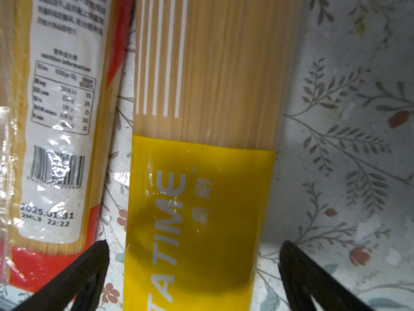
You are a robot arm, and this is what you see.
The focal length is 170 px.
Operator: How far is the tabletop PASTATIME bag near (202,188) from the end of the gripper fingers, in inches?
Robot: 1.4 inches
